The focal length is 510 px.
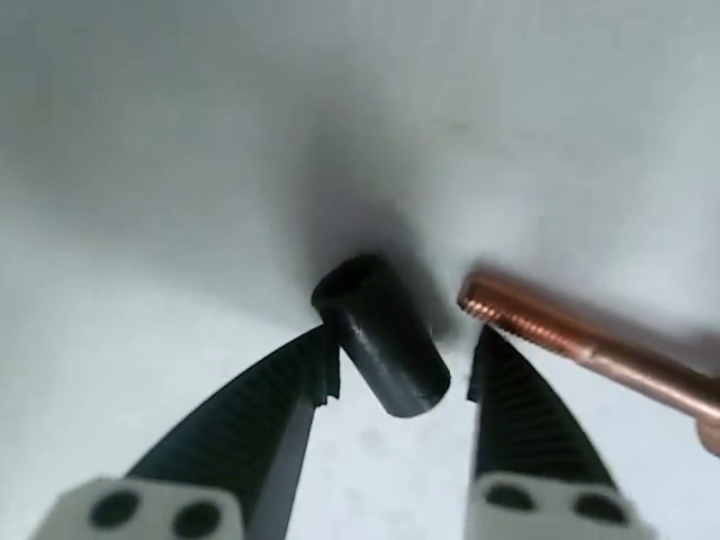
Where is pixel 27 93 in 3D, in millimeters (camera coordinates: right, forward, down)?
(-78, 114, -40)

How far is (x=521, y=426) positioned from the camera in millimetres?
97

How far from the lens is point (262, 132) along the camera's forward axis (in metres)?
0.113

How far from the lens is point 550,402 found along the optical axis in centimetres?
10.5

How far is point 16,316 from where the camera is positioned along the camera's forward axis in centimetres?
14.7

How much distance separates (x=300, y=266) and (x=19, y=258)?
77 millimetres

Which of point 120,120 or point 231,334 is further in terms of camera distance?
point 231,334

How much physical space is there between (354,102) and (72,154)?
69mm

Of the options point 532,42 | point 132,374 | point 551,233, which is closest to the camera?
point 532,42

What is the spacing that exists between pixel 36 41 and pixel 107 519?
0.099 meters

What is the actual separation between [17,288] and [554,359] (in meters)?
0.153

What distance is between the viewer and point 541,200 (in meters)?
0.119

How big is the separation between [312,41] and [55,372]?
12.7cm

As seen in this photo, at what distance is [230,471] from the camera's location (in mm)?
84

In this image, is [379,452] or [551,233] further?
[379,452]

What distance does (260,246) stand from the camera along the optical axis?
127 mm

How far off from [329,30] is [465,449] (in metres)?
0.123

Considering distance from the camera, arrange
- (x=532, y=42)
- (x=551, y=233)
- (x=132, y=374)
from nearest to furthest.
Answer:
(x=532, y=42)
(x=551, y=233)
(x=132, y=374)

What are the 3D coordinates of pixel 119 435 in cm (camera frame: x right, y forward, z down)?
(-8.2, 16.6, 5.4)

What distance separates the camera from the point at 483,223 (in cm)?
12.3

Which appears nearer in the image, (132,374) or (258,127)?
(258,127)

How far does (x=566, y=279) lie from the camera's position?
0.130 metres

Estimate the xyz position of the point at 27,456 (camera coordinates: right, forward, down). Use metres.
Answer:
(-0.120, 0.177, 0.065)
